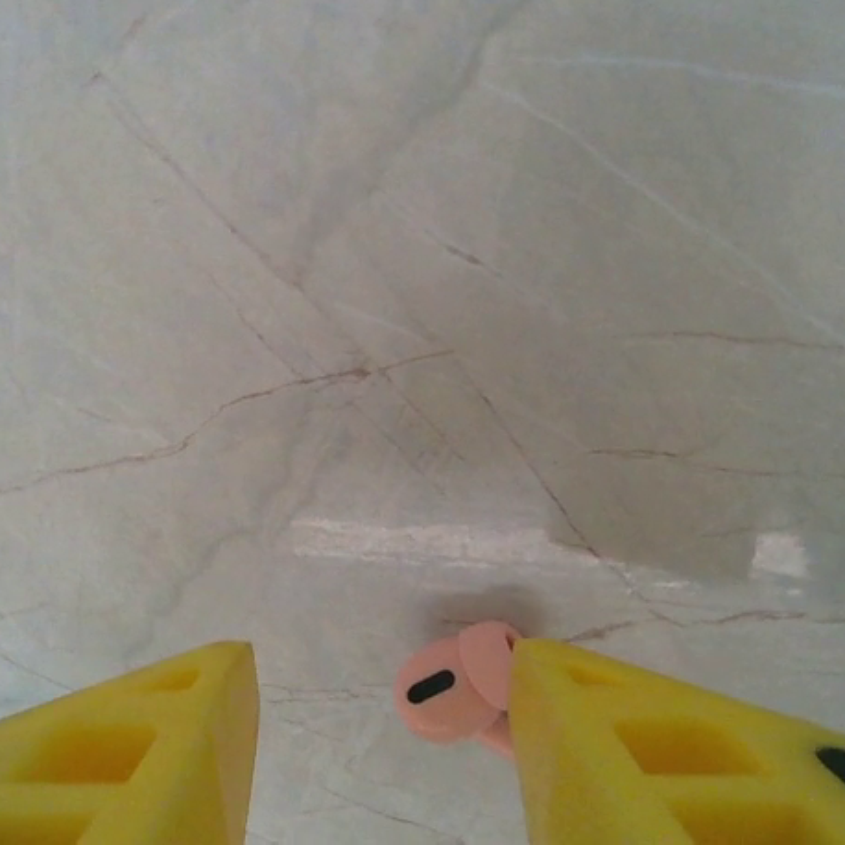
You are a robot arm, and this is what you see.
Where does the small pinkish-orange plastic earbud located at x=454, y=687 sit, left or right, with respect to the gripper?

The answer is right.

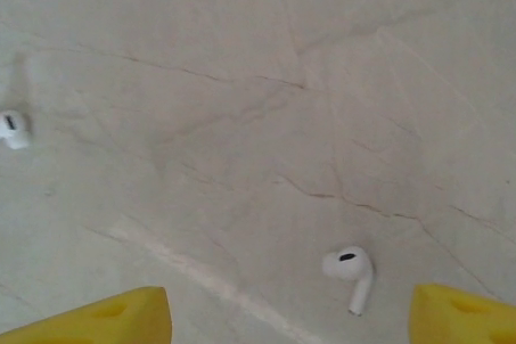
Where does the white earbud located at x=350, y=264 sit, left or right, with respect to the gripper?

The answer is right.

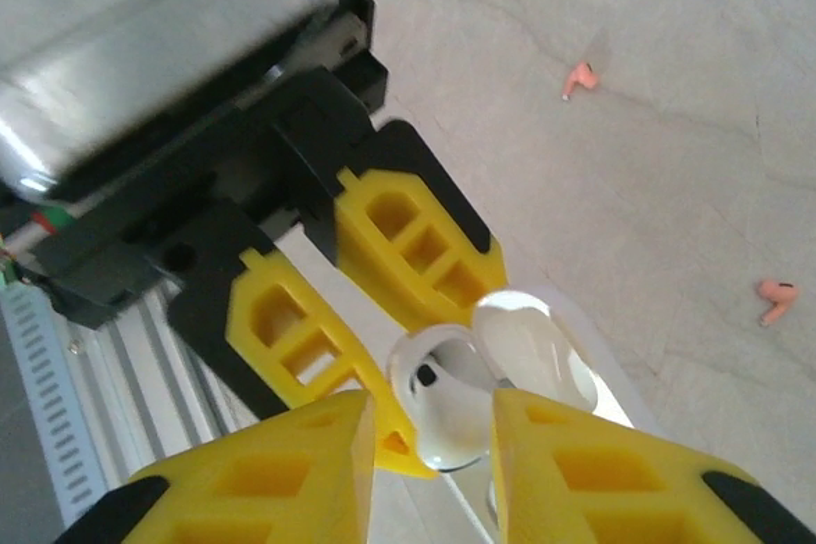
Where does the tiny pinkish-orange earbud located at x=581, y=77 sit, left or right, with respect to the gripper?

The answer is right.

